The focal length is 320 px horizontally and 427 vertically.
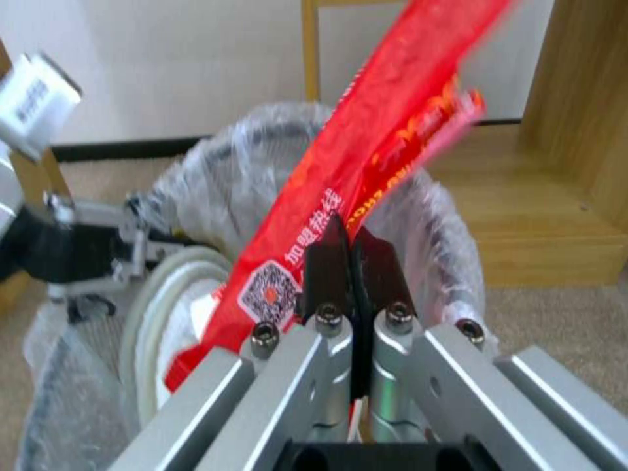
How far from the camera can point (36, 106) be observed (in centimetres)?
16.0

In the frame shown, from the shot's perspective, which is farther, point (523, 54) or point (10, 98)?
point (523, 54)

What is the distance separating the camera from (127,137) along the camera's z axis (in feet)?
3.152

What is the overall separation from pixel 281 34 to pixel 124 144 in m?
0.536

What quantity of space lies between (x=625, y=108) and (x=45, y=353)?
812 millimetres

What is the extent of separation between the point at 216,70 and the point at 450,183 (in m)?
0.657

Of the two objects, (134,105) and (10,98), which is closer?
(10,98)

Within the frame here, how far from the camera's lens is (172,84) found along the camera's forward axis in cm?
89.4

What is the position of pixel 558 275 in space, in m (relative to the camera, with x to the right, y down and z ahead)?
(0.466, 0.065, 0.593)

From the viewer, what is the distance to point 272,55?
0.869 metres

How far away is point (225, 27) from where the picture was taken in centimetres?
83.4

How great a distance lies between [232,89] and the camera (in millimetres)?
907

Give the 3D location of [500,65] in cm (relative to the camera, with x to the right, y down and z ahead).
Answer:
(53.1, -35.5, 89.7)

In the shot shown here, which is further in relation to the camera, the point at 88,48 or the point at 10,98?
the point at 88,48

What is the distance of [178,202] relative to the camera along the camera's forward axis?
0.671 ft

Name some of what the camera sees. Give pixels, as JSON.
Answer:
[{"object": "wrapper", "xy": [366, 150]}]

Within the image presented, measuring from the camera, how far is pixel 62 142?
3.157 feet

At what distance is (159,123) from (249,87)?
0.291 metres
